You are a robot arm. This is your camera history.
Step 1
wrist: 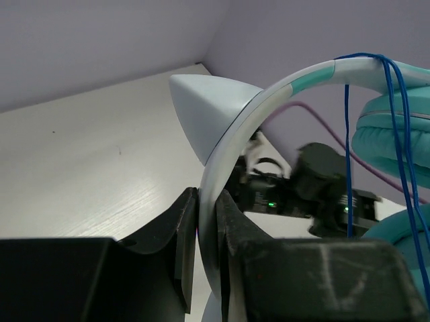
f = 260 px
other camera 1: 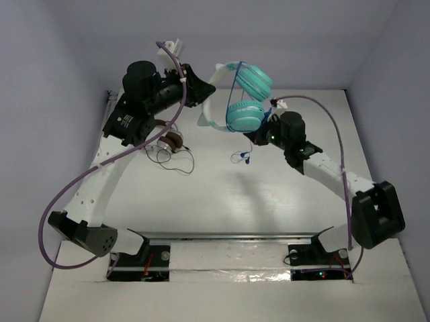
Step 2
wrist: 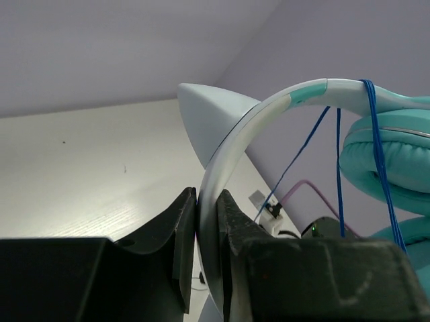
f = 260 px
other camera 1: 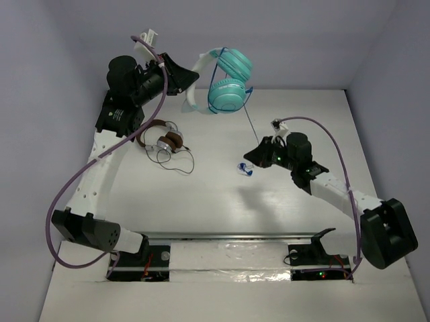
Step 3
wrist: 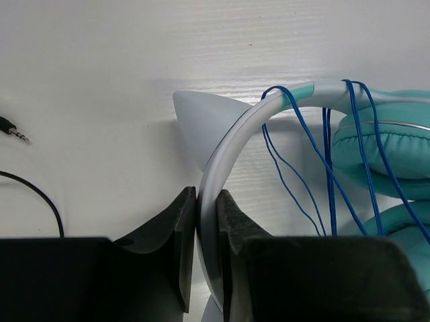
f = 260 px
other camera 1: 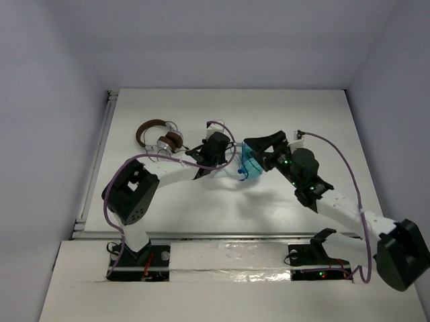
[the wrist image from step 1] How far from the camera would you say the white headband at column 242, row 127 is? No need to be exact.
~0.13 m
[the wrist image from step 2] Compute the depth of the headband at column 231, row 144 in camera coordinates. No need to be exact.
~0.13 m
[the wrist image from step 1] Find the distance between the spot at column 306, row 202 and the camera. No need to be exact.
~0.37 m
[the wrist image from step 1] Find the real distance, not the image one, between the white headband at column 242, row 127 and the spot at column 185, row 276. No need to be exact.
~0.07 m
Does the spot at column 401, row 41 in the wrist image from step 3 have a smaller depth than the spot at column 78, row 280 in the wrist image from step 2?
no
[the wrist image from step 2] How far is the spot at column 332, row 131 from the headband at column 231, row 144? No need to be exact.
~0.72 m
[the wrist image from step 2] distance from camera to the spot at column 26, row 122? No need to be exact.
~0.55 m
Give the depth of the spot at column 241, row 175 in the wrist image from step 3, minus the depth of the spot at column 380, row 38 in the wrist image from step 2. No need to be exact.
-0.43 m
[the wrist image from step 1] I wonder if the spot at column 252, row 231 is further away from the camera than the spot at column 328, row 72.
no
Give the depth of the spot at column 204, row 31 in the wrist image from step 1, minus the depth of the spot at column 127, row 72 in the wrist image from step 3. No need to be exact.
0.62 m
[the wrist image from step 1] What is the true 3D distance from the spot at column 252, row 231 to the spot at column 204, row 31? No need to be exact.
~0.85 m
